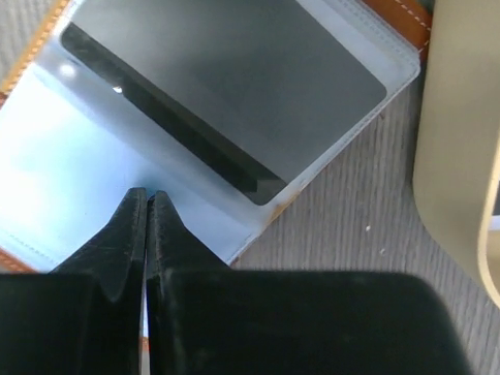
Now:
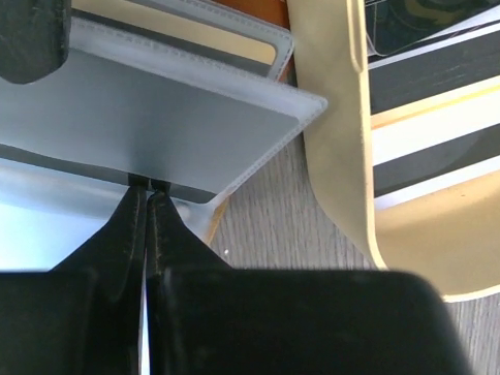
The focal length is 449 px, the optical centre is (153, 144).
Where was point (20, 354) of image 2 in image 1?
on the gripper
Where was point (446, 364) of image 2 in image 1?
on the gripper
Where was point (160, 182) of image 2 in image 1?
moved
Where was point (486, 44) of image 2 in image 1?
out of view
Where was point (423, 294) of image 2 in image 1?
on the gripper
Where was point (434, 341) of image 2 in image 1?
on the gripper
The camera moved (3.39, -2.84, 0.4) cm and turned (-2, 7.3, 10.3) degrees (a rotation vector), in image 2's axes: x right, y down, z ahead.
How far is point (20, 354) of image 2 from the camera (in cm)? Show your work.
In image 1: it moves with the camera, so can't triangulate
Estimated depth ~ 3.0 cm
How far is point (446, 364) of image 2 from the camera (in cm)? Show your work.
In image 1: it moves with the camera, so can't triangulate
Estimated depth ~ 3.0 cm
